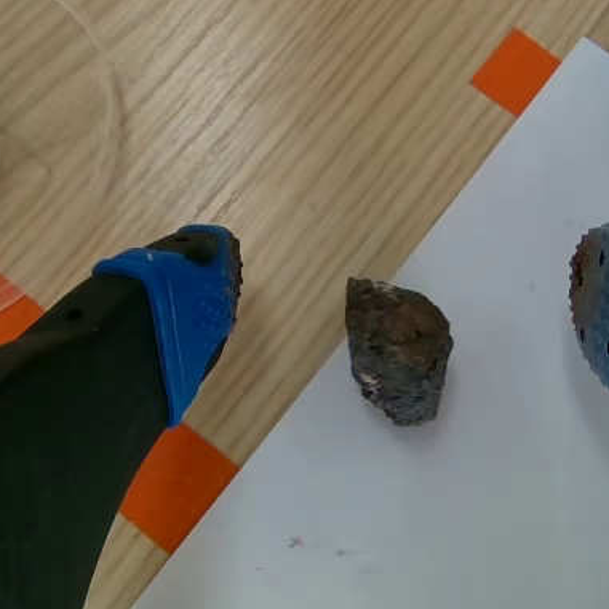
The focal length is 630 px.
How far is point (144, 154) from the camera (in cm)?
13.8
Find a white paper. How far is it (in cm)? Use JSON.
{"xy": [553, 531], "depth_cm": 12.0}
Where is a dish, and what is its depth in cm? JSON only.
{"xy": [109, 98], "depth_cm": 14.1}
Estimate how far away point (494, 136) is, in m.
0.14
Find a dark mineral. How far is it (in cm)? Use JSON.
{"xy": [397, 352], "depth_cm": 10.7}
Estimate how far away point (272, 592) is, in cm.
11.5
